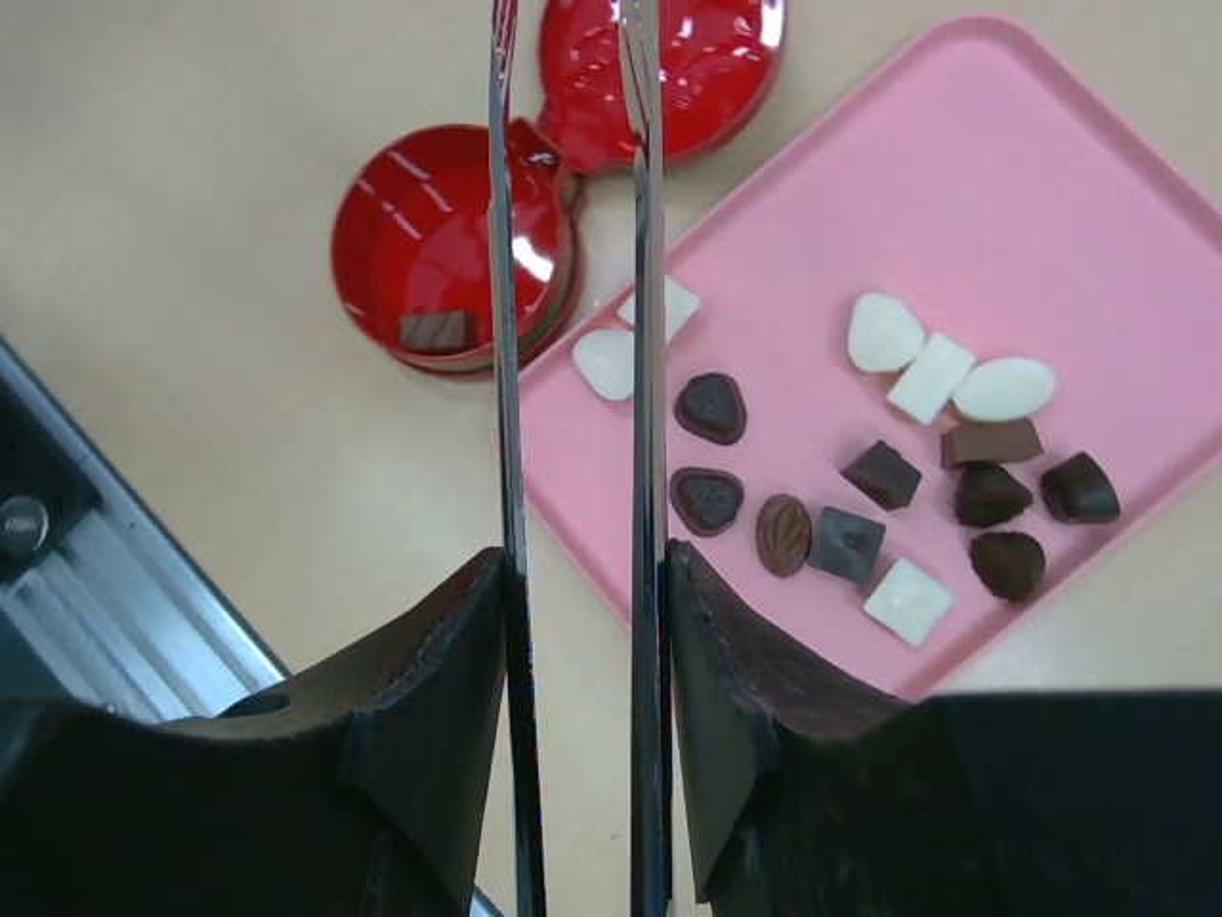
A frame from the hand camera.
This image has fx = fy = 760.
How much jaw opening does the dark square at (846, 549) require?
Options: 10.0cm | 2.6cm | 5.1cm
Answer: 2.6cm
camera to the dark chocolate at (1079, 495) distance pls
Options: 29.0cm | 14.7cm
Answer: 29.0cm
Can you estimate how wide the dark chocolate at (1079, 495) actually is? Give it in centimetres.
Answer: 2.6cm
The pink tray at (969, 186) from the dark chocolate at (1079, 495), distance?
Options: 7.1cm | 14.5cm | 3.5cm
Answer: 14.5cm
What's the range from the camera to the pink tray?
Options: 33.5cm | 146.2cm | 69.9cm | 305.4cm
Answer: 33.5cm
